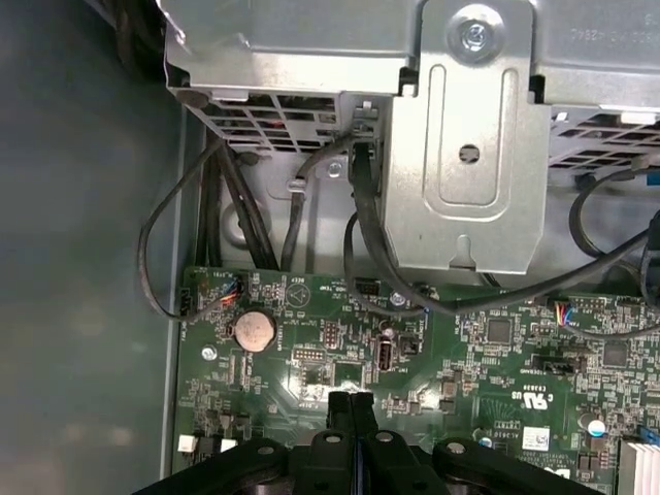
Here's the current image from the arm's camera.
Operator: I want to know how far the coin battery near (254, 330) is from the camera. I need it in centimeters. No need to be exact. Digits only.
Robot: 20
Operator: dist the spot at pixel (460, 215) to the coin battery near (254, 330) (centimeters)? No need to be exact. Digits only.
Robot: 12
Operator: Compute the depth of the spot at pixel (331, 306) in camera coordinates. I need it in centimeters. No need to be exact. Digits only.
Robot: 21
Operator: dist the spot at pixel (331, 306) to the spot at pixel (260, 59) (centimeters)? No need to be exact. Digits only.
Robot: 12
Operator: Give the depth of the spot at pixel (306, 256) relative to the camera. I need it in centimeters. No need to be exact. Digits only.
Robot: 22
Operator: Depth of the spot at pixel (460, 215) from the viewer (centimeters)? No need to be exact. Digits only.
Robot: 12
